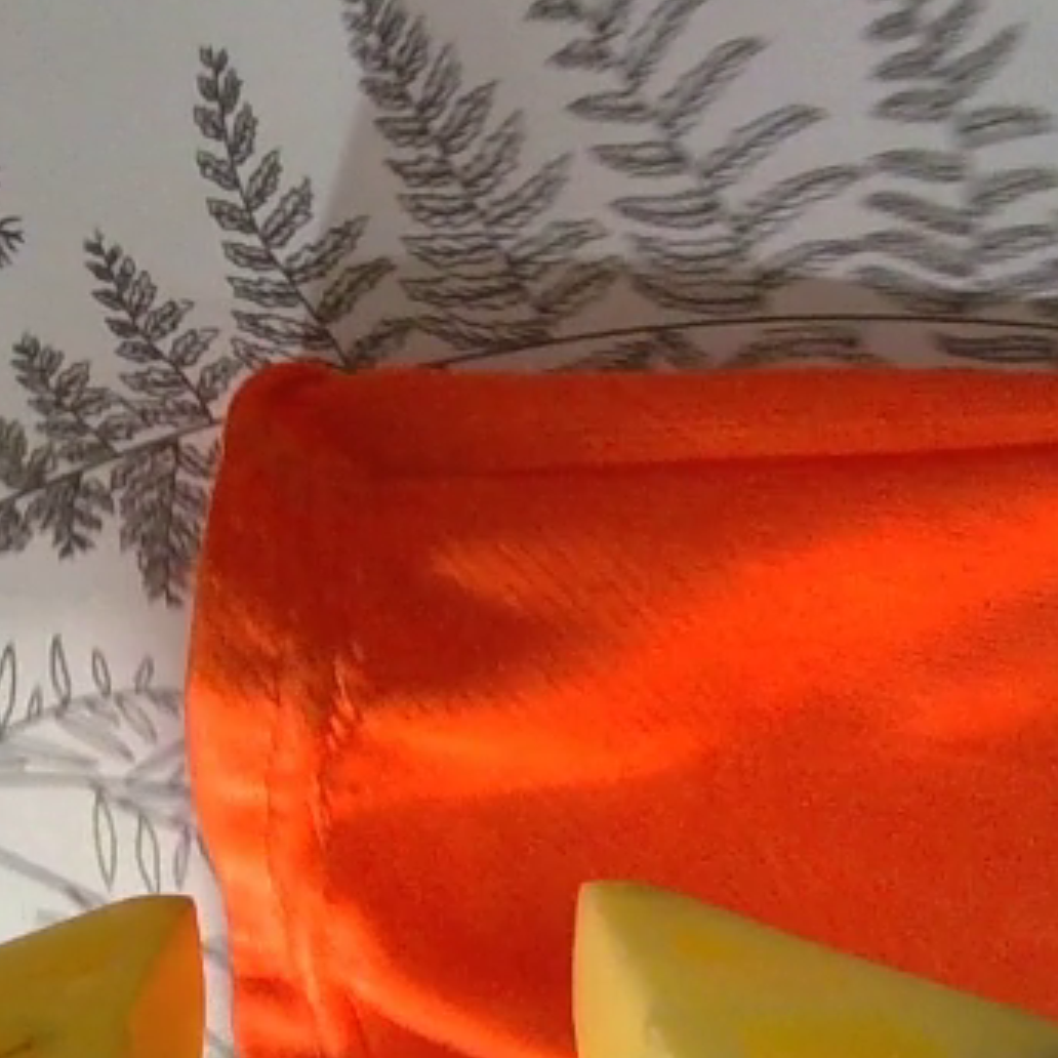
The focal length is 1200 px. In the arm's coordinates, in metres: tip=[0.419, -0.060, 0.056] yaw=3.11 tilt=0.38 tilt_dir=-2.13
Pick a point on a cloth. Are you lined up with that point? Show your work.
Cloth: pixel (933, 672)
Spot straight below the gripper: (328, 809)
Error right in the picture ≈ 0.071 m
Error up in the picture ≈ 0.010 m
Picture right, in the arm's axes = (cos(yaw), sin(yaw)) = (cos(3.11), sin(3.11)) = (-1.000, 0.032)
Picture up, in the arm's axes = (-sin(yaw), cos(yaw)) = (-0.032, -1.000)
Move = error right × picture right + error up × picture up = 0.071 × (-1.000, 0.032) + 0.010 × (-0.032, -1.000) = (-0.071, -0.008) m
New position = tip + move = (0.419, -0.060) + (-0.071, -0.008) = (0.348, -0.068) m
Distance to move = √((-0.071)² + (-0.008)²) = 0.071 m
Lined up (within 0.02 m)? 0.071 ≥ 0.02, so no
